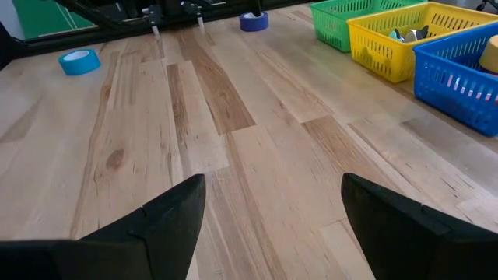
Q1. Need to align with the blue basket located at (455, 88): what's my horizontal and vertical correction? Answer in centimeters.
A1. The alignment correction needed for the blue basket located at (455, 88) in the gripper frame is 18.3 centimetres to the right and 1.8 centimetres up.

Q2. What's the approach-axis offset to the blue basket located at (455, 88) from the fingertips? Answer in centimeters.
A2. The forward offset of the blue basket located at (455, 88) from the gripper's fingertips along the gripper's pointing direction is 14.6 centimetres.

